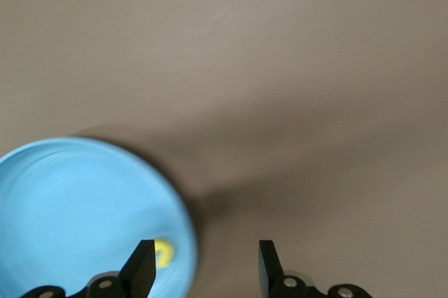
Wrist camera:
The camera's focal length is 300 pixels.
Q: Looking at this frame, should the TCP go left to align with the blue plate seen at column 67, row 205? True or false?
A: true
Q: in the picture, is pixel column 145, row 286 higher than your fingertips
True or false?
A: False.
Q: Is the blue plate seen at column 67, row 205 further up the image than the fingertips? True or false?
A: True.
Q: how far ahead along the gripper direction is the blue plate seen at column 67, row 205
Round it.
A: 11cm ahead.
